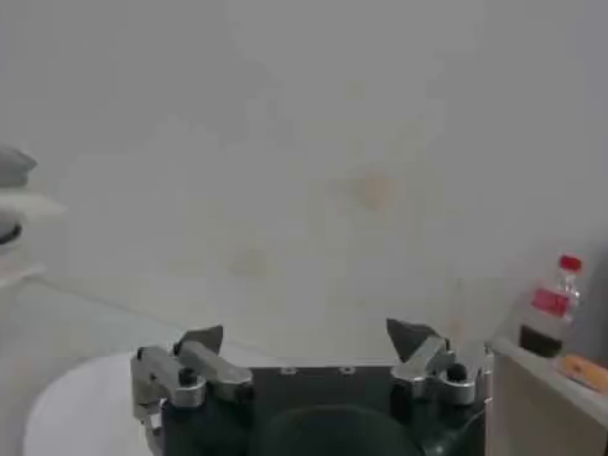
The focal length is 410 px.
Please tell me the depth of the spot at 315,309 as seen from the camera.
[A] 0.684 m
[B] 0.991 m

[A]

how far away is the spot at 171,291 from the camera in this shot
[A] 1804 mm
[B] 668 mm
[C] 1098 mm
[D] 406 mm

[B]

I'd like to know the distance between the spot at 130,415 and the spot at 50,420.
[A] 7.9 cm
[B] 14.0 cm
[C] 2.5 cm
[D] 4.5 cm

[A]

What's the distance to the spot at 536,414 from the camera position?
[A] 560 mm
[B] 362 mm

[A]

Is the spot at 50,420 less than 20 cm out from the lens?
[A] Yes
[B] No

[B]

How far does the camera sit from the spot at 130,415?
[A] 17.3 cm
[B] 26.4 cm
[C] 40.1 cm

[C]

